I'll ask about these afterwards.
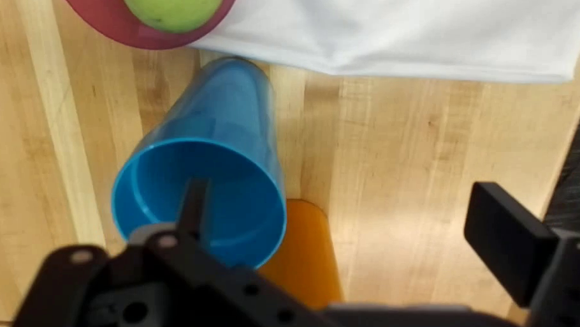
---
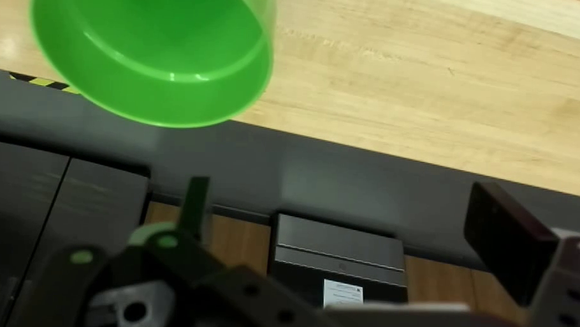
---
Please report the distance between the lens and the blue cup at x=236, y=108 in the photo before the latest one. Around 25.0 cm.
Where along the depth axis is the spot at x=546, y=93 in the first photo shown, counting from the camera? Maybe 35.7 cm.
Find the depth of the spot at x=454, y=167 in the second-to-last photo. 39.0 cm, roughly.
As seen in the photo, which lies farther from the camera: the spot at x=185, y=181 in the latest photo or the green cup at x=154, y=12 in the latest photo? The spot at x=185, y=181 in the latest photo is farther.
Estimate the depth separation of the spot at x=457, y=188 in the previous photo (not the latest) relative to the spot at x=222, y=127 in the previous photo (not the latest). It's 17.6 cm farther away.
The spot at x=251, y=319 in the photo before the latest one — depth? It's about 8.2 cm away.
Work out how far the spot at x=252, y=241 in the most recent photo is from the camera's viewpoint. I'd estimate 252.4 cm.
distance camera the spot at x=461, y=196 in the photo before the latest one 40.3 cm or so.
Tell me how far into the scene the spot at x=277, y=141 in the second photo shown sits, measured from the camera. 197.9 cm, roughly.
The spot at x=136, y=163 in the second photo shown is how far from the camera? The depth is 223.9 cm.
